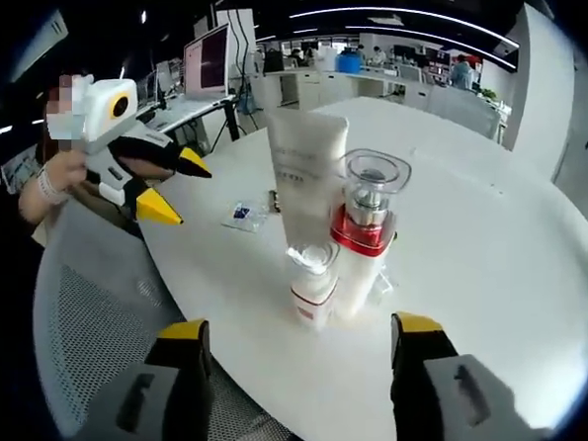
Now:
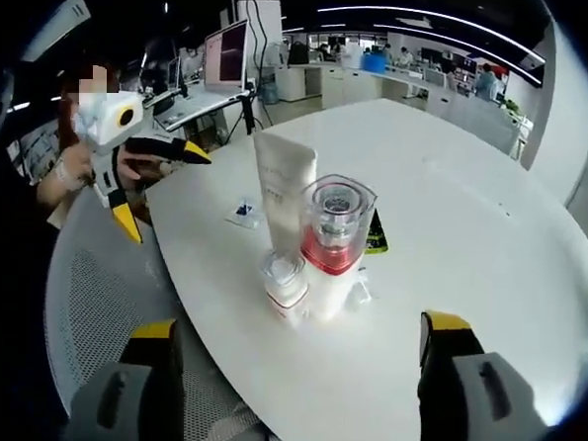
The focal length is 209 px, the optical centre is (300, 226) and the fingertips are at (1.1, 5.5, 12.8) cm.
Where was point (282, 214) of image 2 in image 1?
[303, 198]
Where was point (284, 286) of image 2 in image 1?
[320, 276]
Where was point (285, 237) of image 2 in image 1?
[306, 226]
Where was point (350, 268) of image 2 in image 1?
[386, 247]
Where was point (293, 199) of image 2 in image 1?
[316, 179]
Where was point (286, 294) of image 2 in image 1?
[318, 287]
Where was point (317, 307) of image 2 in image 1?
[344, 301]
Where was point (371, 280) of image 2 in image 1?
[390, 268]
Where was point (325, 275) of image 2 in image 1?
[362, 257]
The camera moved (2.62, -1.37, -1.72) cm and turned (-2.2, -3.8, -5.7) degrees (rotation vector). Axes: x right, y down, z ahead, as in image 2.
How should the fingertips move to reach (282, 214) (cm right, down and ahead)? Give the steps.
Match in image 1: (303, 198)
Lens distortion: small
With the camera's turn undone = (303, 198) rotated by (2.2, 3.8, 5.7) degrees = (320, 191)
Disparity in x = 320 − 282 = 38 px
Pixels from centre = 320 − 300 = 20 px
Depth = (focal length × move right − pixels from centre × move ahead) / disparity = (209 × 2.62 − 20 × (-1.72)) / 38 = (547.58 − (-34.4)) / 38 = 581.98 / 38 = 15.3 cm
Right of the camera = (x − centre x) × depth / focal length = (282 − 300) × 15.3 / 209 = -1.3 cm
Down from the camera = (y − centre y) × depth / focal length = (214 − 226) × 15.3 / 209 = -0.9 cm
Offset = (right, down, depth) − fingertips = (-1.3, -0.9, 15.3) − (1.1, 5.5, 12.8) = (-2.4, -6.4, 2.5) cm
Would closing now pinch that exact spot? no
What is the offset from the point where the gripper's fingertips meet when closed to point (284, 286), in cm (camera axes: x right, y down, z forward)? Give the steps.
Match in image 1: (320, 276)
Lens distortion: small
With the camera's turn undone = (320, 276) rotated by (2.2, 3.8, 5.7) degrees = (329, 270)
Disparity in x = 329 − 284 = 45 px
Pixels from centre = 329 − 300 = 29 px
Depth = (focal length × move right − pixels from centre × move ahead) / disparity = (209 × 2.62 − 29 × (-1.72)) / 45 = (547.58 − (-49.88)) / 45 = 597.46 / 45 = 13.3 cm
Right of the camera = (x − centre x) × depth / focal length = (284 − 300) × 13.3 / 209 = -1.0 cm
Down from the camera = (y − centre y) × depth / focal length = (286 − 226) × 13.3 / 209 = 3.8 cm
Offset = (right, down, depth) − fingertips = (-1.0, 3.8, 13.3) − (1.1, 5.5, 12.8) = (-2.1, -1.7, 0.5) cm
Would closing now pinch that exact spot? maybe
